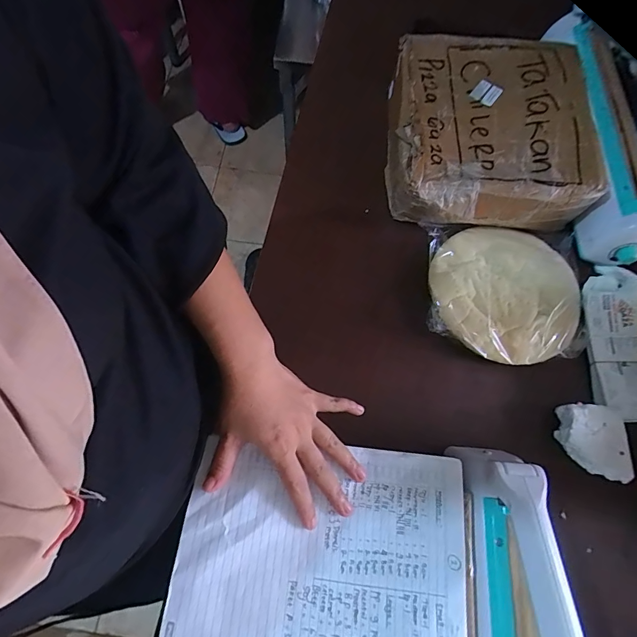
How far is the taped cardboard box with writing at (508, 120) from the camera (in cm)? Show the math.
Endpoints: (384, 171), (605, 171)
Physical size ~ 30.3 cm
Size in the image = 605 - 384 = 221 px
Focal length ~ 400 px
Depth = focal length * physical size / size in the image = 400 * 30.3 / 221 = 54.8 cm
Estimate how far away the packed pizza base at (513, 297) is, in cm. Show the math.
Endpoints: (429, 294), (580, 294)
Physical size ~ 19.2 cm
Size in the image = 580 - 429 = 151 px
Depth = focal length * physical size / size in the image = 400 * 19.2 / 151 = 50.9 cm
